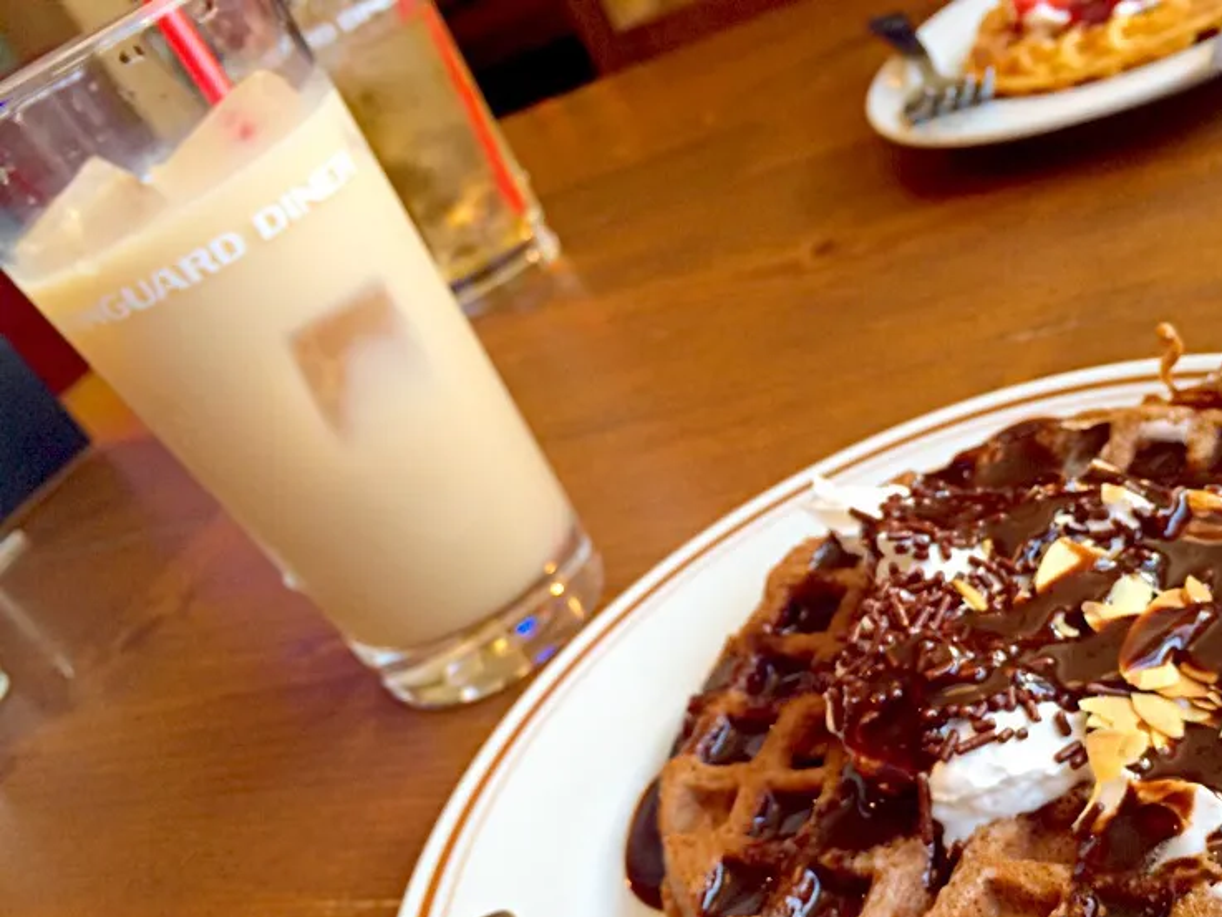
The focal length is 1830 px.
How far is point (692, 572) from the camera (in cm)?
40.3
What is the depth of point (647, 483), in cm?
46.6
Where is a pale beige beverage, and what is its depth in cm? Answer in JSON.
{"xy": [305, 365], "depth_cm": 37.0}
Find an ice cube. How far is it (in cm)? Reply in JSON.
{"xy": [87, 219], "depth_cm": 35.3}
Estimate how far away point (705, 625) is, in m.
0.392
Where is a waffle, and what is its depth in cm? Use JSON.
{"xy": [1115, 712], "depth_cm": 29.8}
